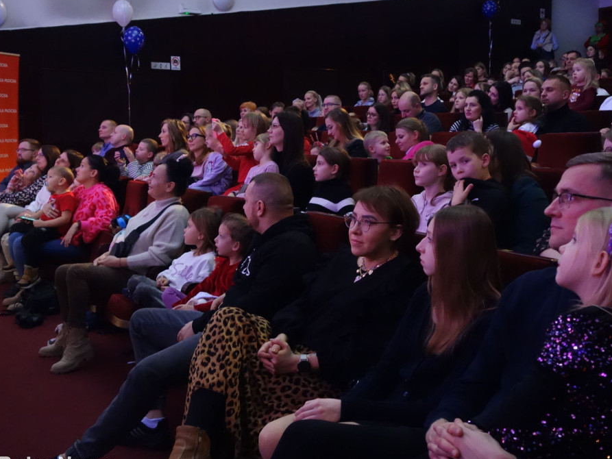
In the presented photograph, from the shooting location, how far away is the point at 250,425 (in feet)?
5.92

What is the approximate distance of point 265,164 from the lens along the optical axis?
365cm

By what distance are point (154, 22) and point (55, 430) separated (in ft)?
20.3

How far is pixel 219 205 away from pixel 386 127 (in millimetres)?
2212

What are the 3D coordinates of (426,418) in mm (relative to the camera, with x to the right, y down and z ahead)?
(268, 419, 1454)

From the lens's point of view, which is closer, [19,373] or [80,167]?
[19,373]

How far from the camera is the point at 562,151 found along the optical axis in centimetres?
307

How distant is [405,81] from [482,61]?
4212 millimetres

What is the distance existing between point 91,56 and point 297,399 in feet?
21.0

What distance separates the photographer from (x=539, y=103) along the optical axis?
147 inches

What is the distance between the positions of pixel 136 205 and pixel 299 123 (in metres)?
1.02

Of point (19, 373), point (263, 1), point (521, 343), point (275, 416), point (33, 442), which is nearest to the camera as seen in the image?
point (521, 343)

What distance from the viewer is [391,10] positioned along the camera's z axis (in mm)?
9270

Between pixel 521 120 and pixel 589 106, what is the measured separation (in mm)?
1006

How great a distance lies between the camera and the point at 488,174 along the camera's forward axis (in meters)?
2.33

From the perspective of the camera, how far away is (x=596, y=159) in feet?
4.88

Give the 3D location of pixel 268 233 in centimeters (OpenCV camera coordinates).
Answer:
(-13, 1, 230)

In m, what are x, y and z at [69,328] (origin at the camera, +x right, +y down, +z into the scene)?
(-1.04, 0.43, 2.92)

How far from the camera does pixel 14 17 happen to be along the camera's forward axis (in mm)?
6790

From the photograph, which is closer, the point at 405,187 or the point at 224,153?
the point at 405,187

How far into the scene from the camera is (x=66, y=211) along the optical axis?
375 centimetres

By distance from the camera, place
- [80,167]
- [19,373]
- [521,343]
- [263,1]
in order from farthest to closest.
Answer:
[263,1]
[80,167]
[19,373]
[521,343]

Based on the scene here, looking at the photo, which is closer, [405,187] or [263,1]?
[405,187]
